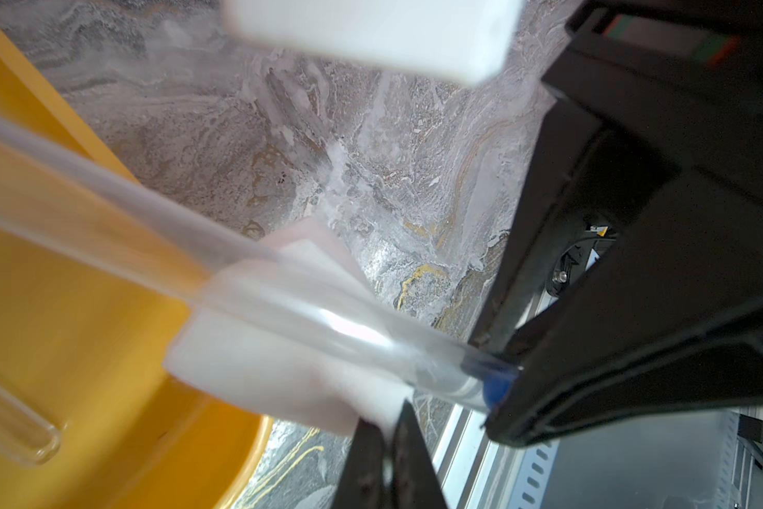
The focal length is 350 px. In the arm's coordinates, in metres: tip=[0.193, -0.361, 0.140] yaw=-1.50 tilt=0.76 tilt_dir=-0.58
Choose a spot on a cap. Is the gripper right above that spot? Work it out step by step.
Cap: pixel (495, 388)
Spot straight below the gripper: (281, 334)
Gap right in the picture ≈ 0.026 m
Gap up in the picture ≈ 0.006 m (measured parallel to the ground, though from here the point appears below the landing spot)
Picture right, in the arm's axes = (cos(yaw), sin(yaw)) = (cos(-1.50), sin(-1.50)) = (0.071, -0.997)
Picture up, in the arm's axes = (-sin(yaw), cos(yaw)) = (0.997, 0.071)
Move = gap right × picture right + gap up × picture up = 0.026 × (0.071, -0.997) + 0.006 × (0.997, 0.071) = (0.008, -0.025) m
Goal = tip + move = (0.193, -0.361) + (0.008, -0.025) = (0.201, -0.386) m
Distance to move = √(0.008² + (-0.025)²) = 0.026 m
Lined up (within 0.02 m)? 0.026 ≥ 0.02, so no
